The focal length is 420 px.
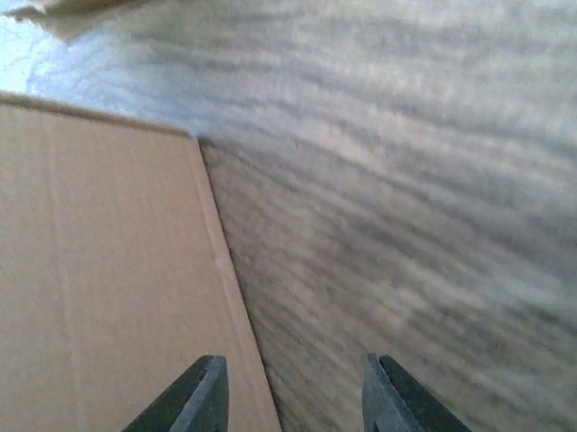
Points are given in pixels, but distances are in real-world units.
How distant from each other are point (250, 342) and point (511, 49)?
4.30 inches

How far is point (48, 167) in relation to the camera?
0.387 feet

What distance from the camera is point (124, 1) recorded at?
171mm

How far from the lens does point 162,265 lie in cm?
12.5

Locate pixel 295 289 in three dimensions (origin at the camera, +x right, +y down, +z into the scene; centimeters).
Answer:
(0.2, 2.3, 12.8)

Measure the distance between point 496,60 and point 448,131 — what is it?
0.017 meters

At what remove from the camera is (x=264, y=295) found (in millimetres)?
138

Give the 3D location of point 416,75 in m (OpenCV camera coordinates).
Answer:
(0.032, -0.035, 0.104)

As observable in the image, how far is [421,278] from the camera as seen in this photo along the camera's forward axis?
0.099 m

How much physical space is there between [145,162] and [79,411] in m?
0.082

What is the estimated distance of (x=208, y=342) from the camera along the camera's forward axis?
0.122m

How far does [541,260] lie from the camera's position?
8.1cm

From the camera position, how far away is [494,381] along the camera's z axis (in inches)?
3.36

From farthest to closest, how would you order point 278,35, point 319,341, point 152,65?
point 152,65
point 278,35
point 319,341

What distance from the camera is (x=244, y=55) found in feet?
0.509

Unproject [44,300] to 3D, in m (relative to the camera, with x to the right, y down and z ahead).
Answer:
(-0.058, 0.020, 0.097)

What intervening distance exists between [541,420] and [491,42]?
79 mm

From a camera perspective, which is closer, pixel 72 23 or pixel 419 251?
pixel 419 251

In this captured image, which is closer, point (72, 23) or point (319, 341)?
point (319, 341)

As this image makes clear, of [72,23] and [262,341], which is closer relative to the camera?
[262,341]

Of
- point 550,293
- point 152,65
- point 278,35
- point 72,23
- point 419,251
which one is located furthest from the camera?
point 152,65

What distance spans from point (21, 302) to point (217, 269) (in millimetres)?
61
